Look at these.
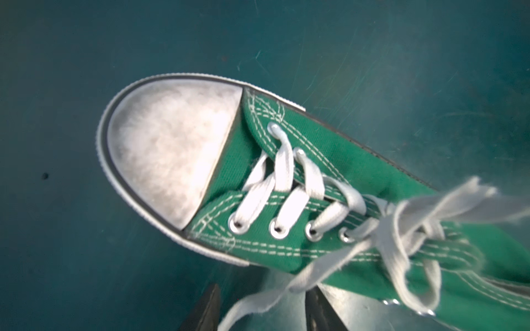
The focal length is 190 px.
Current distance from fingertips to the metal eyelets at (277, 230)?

0.032 m

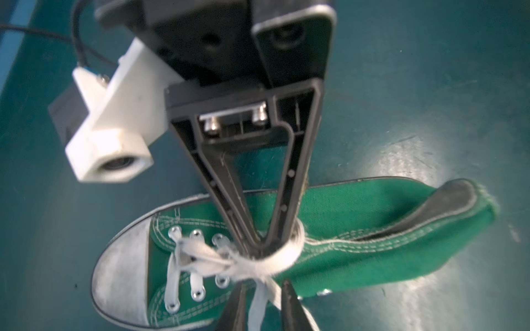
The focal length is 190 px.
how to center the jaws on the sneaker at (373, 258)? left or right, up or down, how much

0.063 m to the right, then 0.004 m up

